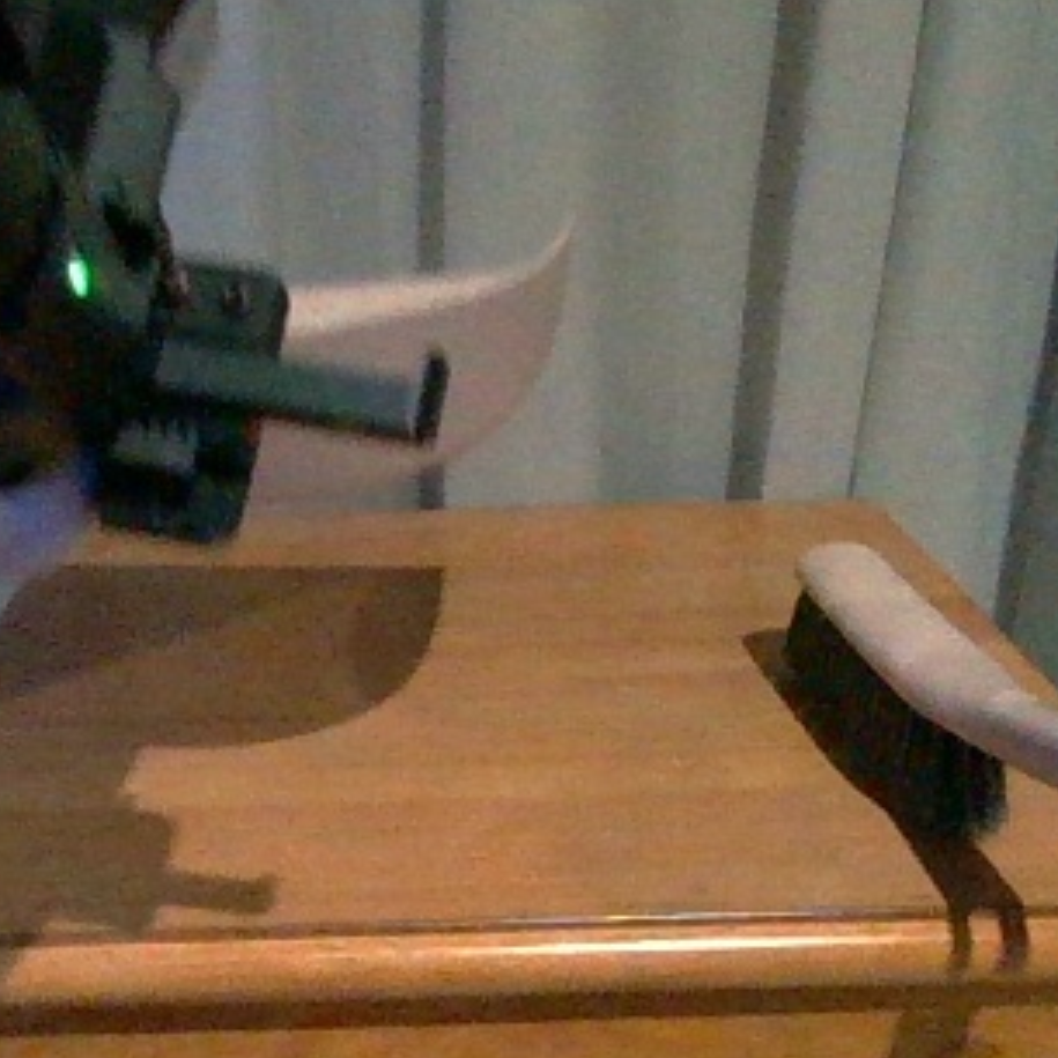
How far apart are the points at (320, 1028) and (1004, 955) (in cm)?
22.9
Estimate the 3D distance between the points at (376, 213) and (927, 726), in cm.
42.1
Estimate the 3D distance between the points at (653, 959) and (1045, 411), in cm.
56.1
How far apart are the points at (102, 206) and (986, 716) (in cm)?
36.5
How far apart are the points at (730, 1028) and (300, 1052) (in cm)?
15.2
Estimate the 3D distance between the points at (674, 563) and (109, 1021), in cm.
39.3
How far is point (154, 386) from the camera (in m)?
0.270
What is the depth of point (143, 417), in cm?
26.9
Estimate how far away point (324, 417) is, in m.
0.282
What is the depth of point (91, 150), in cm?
25.2
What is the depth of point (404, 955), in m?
0.445
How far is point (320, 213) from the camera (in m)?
0.749
